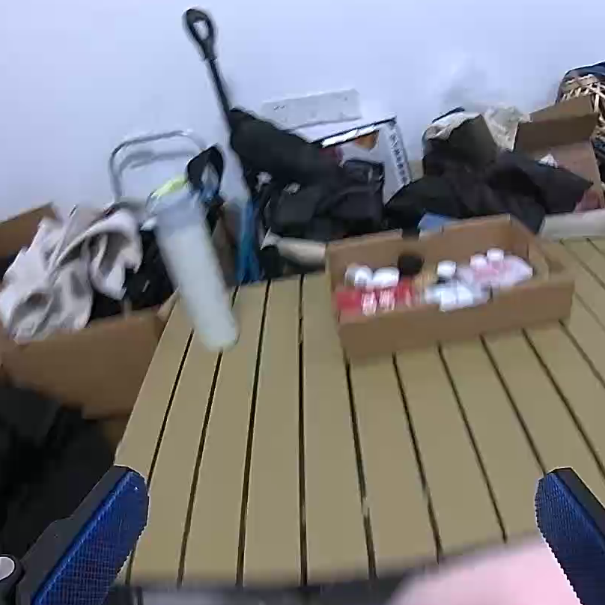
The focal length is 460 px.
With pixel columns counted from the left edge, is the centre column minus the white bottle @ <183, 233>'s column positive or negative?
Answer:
Positive
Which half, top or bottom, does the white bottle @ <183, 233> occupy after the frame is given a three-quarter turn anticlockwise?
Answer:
Top
